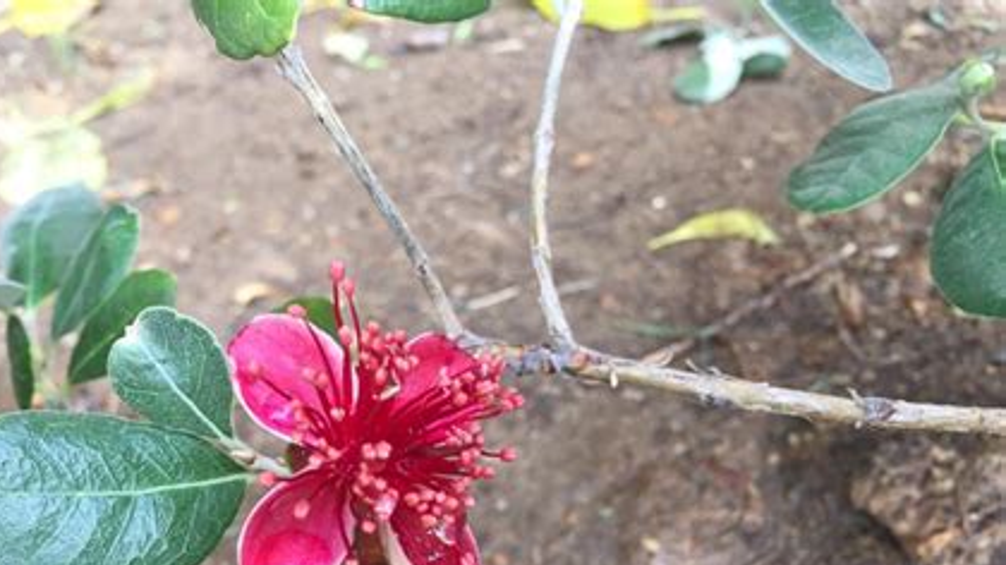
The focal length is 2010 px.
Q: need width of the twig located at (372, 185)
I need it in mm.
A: 2
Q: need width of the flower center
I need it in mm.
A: 27
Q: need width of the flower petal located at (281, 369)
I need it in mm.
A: 15
